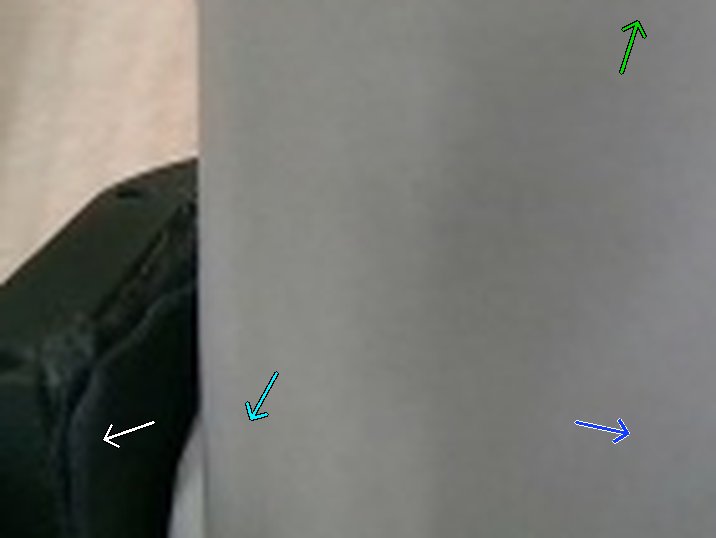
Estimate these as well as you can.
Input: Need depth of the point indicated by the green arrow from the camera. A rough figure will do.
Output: Approximately 4 cm.
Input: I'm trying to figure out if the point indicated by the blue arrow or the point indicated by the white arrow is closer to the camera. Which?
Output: The point indicated by the blue arrow.
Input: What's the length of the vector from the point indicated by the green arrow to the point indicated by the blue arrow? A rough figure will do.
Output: Approximately 2 cm.
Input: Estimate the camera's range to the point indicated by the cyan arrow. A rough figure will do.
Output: Approximately 6 cm.
